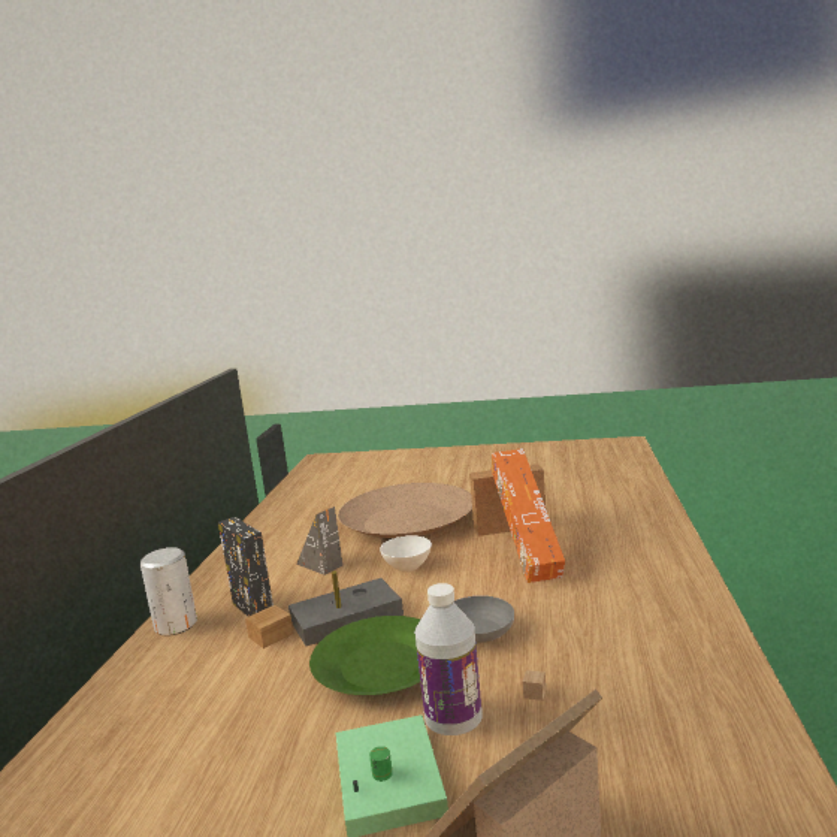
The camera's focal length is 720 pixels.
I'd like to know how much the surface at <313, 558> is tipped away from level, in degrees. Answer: About 90°
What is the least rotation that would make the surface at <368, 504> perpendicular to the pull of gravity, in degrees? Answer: About 30°
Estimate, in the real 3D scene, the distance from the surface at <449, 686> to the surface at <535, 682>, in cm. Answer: About 12.3 cm
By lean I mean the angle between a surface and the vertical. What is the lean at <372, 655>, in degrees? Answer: About 90°
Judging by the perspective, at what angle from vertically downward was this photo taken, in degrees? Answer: About 76°
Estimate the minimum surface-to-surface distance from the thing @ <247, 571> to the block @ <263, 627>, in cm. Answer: About 1.7 cm
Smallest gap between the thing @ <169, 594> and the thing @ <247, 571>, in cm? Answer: About 6.2 cm
